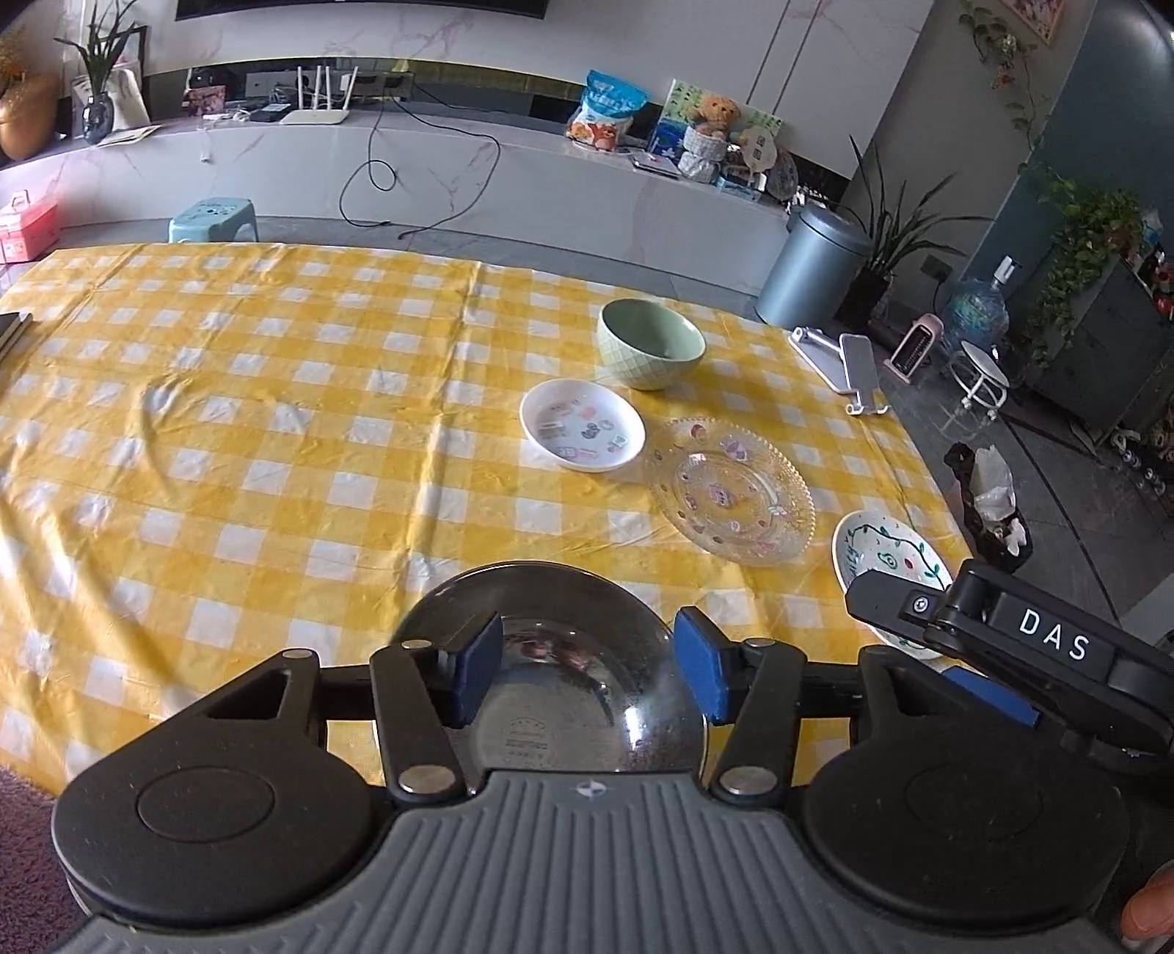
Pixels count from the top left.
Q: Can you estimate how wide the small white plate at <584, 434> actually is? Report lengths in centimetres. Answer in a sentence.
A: From the image, the width of the small white plate at <584, 434> is estimated at 9.9 cm.
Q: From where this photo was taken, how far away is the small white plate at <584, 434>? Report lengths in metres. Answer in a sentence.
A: Measured from the camera, the small white plate at <584, 434> is 0.423 m away.
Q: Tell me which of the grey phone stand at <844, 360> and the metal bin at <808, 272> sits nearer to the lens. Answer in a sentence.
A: Looking at the grey phone stand at <844, 360> and the metal bin at <808, 272>, the camera sits closer to the grey phone stand.
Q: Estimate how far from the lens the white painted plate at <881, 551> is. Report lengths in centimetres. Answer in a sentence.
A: The white painted plate at <881, 551> is at a depth of 42.6 cm.
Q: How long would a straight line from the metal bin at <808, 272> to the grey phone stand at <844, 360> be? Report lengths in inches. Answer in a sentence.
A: The 3D distance between the metal bin at <808, 272> and the grey phone stand at <844, 360> comes to 41.7 in.
